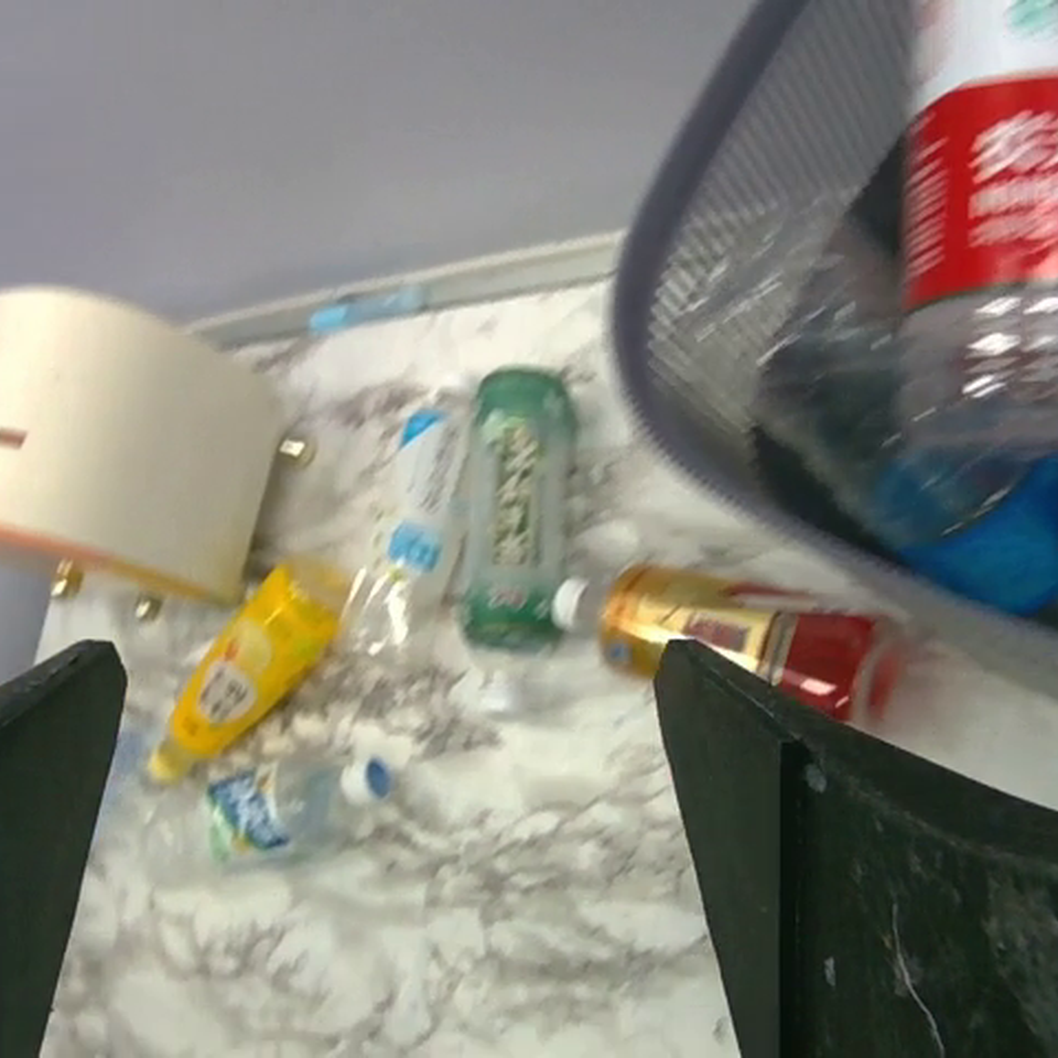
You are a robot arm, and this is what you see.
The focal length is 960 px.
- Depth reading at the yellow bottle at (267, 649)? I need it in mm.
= 675
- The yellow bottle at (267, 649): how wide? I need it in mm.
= 61
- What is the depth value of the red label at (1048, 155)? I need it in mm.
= 220
